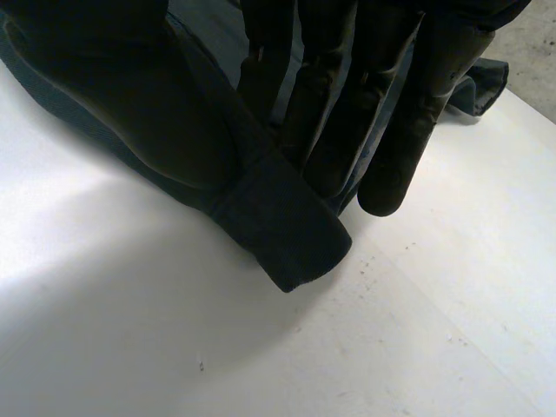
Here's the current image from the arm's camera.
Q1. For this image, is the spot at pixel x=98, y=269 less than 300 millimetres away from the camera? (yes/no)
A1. yes

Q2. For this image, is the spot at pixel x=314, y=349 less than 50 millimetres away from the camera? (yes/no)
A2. no

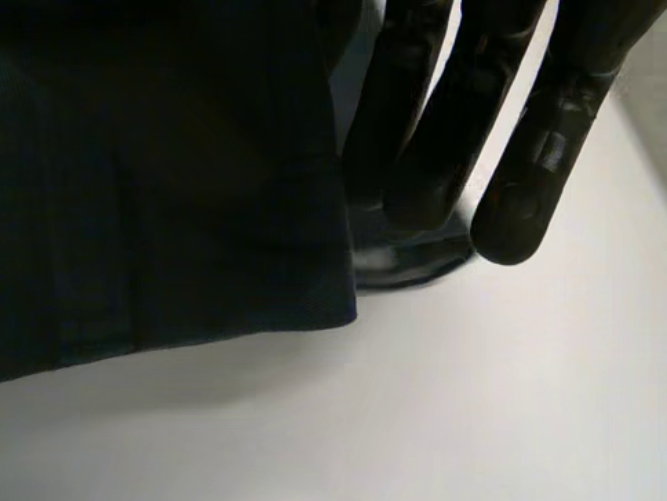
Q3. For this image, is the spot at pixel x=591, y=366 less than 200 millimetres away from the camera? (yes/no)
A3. no

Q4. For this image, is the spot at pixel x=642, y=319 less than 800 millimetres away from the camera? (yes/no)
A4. yes

